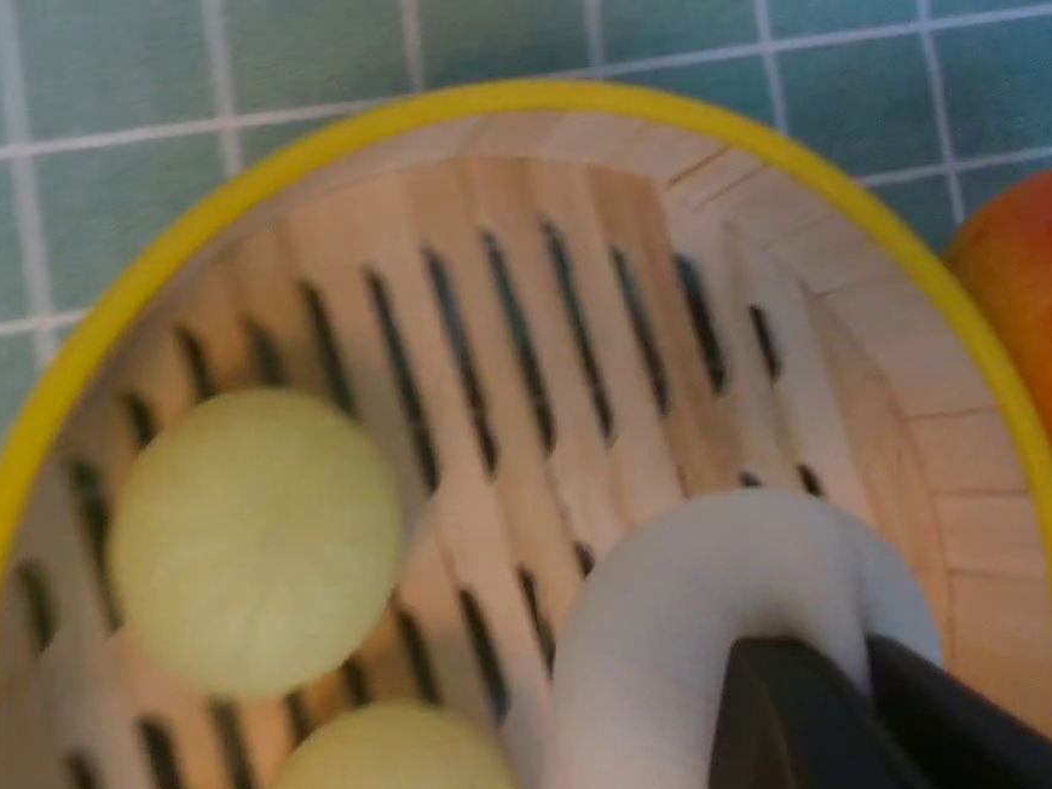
Test: the yellow-green bun at <255, 536> width greater than 8 centimeters? nope
Estimate, in the real 3D scene, the distance from the basket at <620, 318> to the yellow-green bun at <255, 536>. Report lengths in cm. 10.0 centimeters
The basket at <620, 318> is how far from the camera? Report lengths in cm. 24.0 centimeters
From this vantage point, how far off is the yellow-green bun at <255, 536>? Report lengths in cm. 19.1 centimeters
